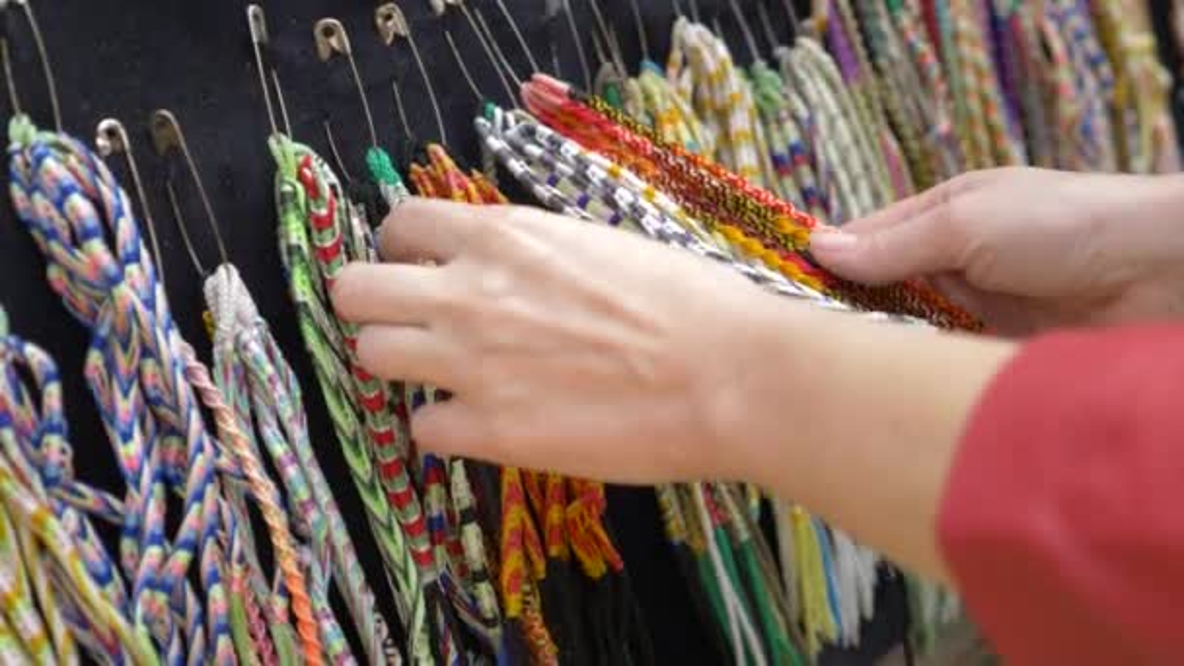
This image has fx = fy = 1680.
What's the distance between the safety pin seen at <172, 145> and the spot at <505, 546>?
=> 13.5cm
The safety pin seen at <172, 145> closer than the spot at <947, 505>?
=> No
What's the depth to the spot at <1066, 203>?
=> 46.2cm
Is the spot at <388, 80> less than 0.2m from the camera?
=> No
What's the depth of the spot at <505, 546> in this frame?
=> 44.8cm
